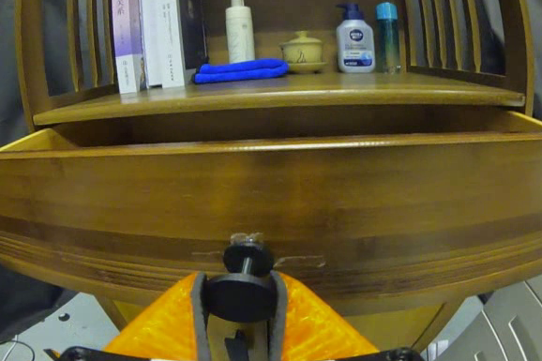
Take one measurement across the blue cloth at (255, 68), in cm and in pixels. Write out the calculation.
True size ≈ 13.3 cm
Opposite edges: (195, 74), (288, 66)
Apparent size = √((288 − 195)² + (74 − 66)²) = 93 px
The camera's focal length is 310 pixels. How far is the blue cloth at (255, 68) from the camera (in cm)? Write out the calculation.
Distance from the camera = focal length × true size ÷ apparent size = 310 × 13.3 ÷ 93 = 44.3 cm
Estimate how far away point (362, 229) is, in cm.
14.4
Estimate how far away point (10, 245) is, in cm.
19.5
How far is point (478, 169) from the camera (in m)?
0.12
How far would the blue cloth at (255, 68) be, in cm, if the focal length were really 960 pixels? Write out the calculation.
Distance from the camera = focal length × true size ÷ apparent size = 960 × 13.3 ÷ 93 = 137.3 cm
